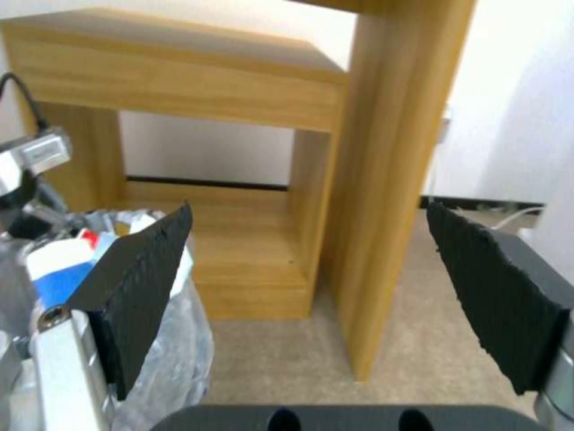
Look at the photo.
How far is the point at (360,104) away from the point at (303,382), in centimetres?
50.3 cm.
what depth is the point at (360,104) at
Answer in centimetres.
69.6 cm.
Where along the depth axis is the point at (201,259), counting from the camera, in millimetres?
782 mm.
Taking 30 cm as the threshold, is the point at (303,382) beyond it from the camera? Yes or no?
Yes.
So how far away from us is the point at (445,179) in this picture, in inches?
52.1 in.
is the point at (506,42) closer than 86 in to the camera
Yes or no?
Yes.
